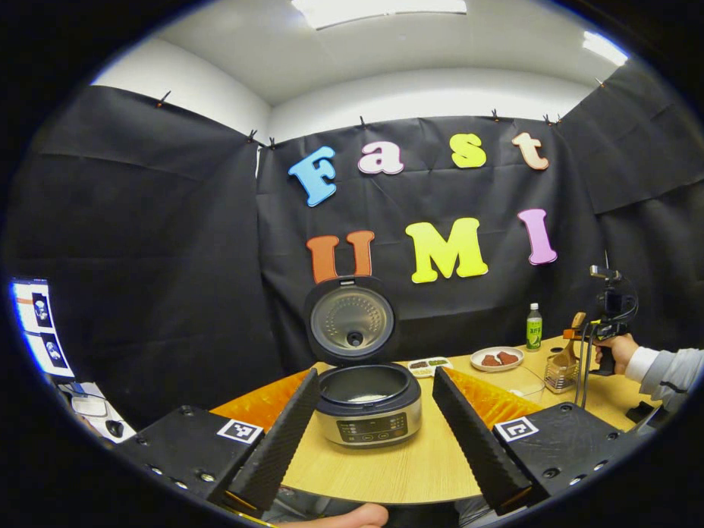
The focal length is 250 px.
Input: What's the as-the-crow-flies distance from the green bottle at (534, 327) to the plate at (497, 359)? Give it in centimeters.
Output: 19.2
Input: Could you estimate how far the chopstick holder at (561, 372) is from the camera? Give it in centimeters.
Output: 34.4
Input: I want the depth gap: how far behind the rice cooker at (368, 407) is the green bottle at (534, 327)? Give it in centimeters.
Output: 29.8
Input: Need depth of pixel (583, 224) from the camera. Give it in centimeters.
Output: 76.5
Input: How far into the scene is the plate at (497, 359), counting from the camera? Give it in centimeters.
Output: 66.6
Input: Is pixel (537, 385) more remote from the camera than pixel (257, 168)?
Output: No.
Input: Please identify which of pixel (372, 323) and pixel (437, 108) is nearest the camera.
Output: pixel (372, 323)
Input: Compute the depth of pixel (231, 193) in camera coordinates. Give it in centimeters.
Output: 100.4
